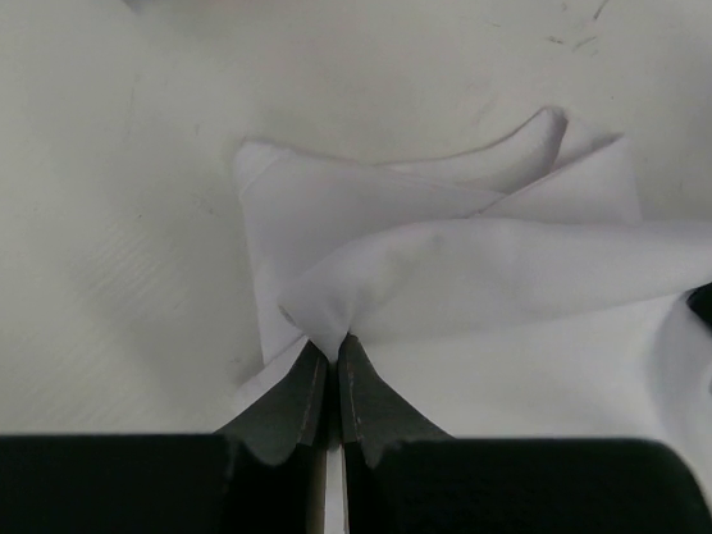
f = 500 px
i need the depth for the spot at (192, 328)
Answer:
About 21.5 cm
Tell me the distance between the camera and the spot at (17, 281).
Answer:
About 20.3 cm
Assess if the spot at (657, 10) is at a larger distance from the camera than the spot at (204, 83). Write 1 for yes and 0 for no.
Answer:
1
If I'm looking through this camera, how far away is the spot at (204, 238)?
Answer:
About 21.9 cm
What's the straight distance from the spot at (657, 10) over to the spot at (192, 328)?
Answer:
About 29.4 cm
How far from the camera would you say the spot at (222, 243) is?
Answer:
About 22.1 cm
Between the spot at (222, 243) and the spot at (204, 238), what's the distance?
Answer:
About 0.8 cm
